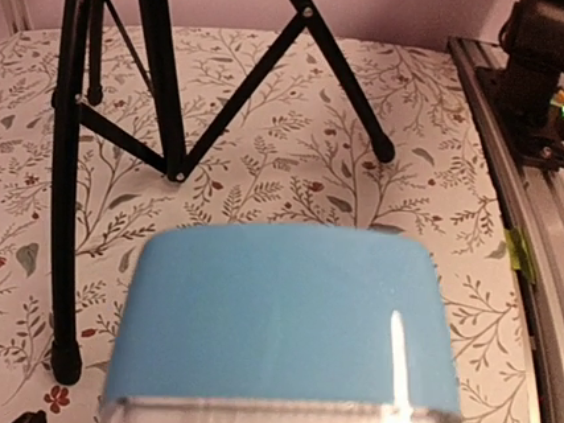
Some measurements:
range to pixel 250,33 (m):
0.595
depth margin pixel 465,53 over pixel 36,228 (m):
0.266
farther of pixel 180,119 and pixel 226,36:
pixel 226,36
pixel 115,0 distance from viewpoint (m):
0.641
